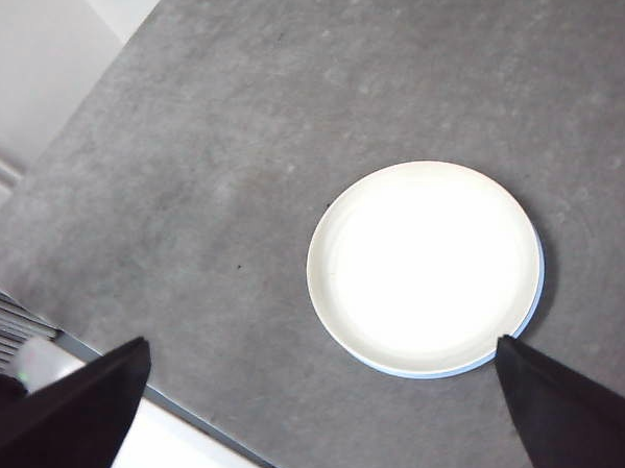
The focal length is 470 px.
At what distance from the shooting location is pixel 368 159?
522 mm

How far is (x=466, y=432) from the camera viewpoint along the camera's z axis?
1.193 feet

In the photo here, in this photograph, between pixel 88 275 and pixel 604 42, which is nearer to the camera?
pixel 604 42

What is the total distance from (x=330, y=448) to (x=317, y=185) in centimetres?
27.4

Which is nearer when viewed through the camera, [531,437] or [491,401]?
[531,437]

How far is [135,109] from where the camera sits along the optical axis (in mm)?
743

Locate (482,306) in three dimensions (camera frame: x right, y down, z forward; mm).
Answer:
(146, 63, 401)

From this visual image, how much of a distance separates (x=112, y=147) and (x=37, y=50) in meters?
0.827

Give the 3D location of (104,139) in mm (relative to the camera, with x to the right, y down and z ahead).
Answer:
(-319, -146, 736)

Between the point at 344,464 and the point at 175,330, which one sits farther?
the point at 175,330

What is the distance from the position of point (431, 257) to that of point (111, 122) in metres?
0.565

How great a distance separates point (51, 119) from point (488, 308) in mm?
1404

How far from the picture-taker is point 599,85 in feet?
1.498

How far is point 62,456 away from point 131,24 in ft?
4.979

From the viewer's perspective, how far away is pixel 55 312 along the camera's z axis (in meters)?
0.601

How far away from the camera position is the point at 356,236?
47.2cm

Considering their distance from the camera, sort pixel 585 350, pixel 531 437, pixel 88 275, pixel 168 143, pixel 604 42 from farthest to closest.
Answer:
pixel 168 143, pixel 88 275, pixel 604 42, pixel 585 350, pixel 531 437

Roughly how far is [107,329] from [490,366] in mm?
421

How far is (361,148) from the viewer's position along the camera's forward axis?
53.4cm

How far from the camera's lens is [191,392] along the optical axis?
0.474 meters

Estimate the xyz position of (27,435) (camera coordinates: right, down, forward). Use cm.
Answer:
(-4.8, 3.4, 8.0)

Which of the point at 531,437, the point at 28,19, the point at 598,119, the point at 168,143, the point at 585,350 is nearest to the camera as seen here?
the point at 531,437

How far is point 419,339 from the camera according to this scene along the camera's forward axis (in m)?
0.407
